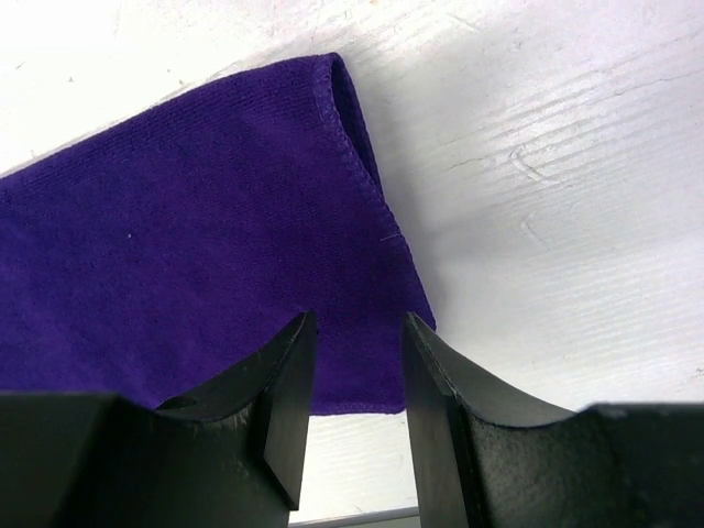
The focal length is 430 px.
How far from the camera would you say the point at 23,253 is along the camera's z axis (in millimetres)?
194

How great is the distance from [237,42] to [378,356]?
5.08 inches

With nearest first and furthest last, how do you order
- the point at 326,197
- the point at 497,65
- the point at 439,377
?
1. the point at 439,377
2. the point at 497,65
3. the point at 326,197

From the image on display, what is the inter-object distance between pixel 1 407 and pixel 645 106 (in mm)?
165

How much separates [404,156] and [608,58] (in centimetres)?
6.8

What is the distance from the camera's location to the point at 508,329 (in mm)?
178

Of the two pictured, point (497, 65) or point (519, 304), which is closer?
point (497, 65)

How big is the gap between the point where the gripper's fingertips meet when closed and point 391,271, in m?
0.026

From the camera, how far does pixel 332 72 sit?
0.136 meters

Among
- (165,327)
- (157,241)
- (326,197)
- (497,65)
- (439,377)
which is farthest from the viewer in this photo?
(165,327)

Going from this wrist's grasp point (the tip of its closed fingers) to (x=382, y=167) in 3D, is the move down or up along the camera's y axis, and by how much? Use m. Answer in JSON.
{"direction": "up", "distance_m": 0.055}

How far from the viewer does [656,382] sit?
17.9cm

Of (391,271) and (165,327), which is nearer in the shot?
(391,271)

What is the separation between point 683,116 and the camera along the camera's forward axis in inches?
5.22

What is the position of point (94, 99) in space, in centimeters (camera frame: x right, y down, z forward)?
(-10.0, -6.4, 16.1)

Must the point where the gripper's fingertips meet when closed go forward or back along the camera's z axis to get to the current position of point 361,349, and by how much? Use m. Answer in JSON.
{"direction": "forward", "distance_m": 0.033}

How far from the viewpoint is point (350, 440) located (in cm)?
22.5

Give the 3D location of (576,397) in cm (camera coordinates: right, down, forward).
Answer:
(9.5, 5.6, 18.9)

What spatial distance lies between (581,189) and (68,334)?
0.239 metres

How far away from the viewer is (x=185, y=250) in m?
0.179

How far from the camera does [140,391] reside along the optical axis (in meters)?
0.221

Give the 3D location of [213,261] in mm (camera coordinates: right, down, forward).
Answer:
(-61, -4, 179)

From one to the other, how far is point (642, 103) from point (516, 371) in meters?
0.112

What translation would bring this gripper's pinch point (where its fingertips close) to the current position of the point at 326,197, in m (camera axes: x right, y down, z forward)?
(-0.011, -0.044, 0.006)

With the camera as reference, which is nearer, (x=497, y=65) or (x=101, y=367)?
(x=497, y=65)

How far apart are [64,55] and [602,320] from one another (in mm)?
226

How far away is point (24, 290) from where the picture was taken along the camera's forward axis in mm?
205
